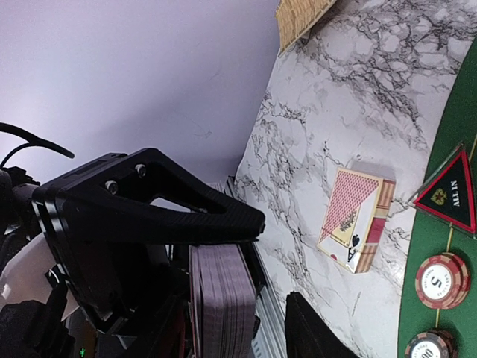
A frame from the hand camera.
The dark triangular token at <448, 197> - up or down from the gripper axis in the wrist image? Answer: Up
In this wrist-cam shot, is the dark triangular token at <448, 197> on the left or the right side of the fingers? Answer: Right
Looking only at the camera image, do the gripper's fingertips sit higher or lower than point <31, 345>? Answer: Higher
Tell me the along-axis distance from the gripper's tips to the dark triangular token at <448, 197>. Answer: 5.8 centimetres
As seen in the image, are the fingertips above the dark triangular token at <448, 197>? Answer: No
